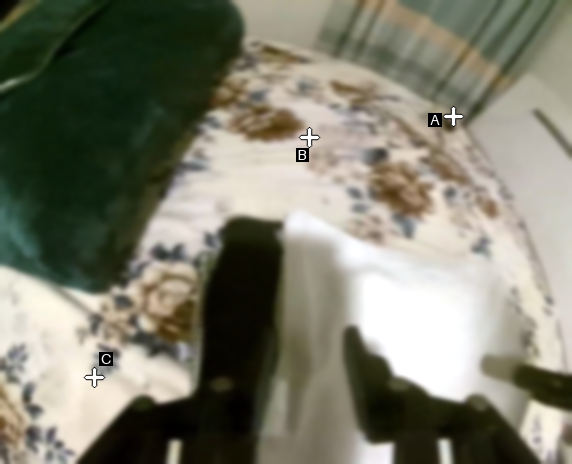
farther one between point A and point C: Point A
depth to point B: 454 millimetres
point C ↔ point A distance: 1195 millimetres
